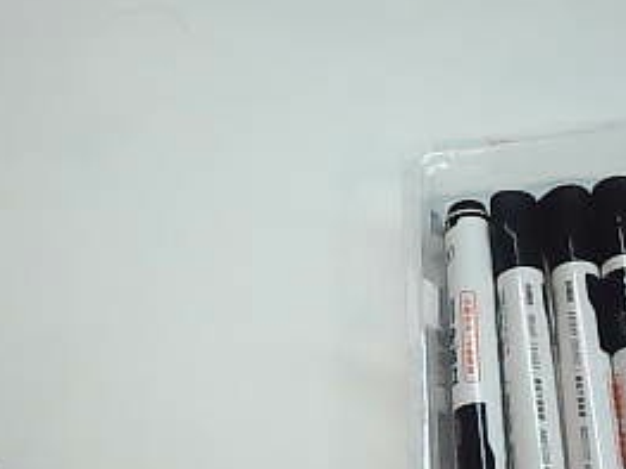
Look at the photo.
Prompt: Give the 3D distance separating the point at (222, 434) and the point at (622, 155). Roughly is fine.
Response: Somewhere around 0.17 m.

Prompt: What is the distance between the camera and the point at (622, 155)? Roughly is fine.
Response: Looks like 0.39 m.

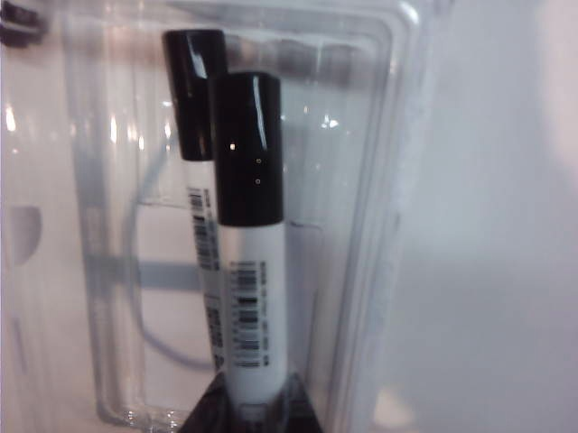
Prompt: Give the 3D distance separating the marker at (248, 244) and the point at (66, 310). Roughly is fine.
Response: Somewhere around 0.11 m.

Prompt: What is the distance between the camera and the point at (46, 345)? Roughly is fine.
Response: Looks like 0.16 m.

